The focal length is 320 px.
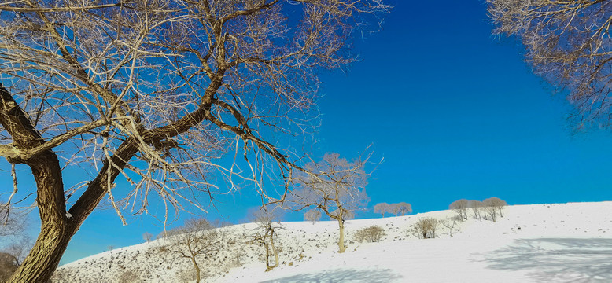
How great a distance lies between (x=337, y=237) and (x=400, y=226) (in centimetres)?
513

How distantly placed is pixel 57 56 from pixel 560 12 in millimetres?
6567

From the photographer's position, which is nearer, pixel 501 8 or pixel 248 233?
pixel 501 8

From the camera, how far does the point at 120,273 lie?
18.4 m

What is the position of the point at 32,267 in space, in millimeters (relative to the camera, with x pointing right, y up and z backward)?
(-2900, -1339, -3408)

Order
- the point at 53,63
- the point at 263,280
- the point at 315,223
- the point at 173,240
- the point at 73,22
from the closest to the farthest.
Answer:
the point at 53,63 < the point at 73,22 < the point at 263,280 < the point at 173,240 < the point at 315,223

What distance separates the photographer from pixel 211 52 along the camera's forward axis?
3.60 m

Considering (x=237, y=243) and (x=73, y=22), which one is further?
(x=237, y=243)

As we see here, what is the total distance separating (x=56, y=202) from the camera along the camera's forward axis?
11.7 feet

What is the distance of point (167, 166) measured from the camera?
9.86ft

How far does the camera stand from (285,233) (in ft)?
73.0

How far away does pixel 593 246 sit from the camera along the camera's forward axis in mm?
5637

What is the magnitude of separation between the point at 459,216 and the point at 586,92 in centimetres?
2112

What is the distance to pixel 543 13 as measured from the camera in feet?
16.8

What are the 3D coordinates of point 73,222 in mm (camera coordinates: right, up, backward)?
(-2712, -950, -3748)

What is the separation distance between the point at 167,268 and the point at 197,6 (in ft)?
60.7

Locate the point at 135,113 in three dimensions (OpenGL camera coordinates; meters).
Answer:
(-1.94, 0.32, -3.65)

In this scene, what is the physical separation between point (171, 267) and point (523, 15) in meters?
19.4

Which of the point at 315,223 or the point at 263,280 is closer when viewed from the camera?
the point at 263,280

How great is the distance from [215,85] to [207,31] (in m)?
0.64

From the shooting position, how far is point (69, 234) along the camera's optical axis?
3.75 meters

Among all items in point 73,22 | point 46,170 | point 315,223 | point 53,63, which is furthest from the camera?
point 315,223

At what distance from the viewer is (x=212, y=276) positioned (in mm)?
15797
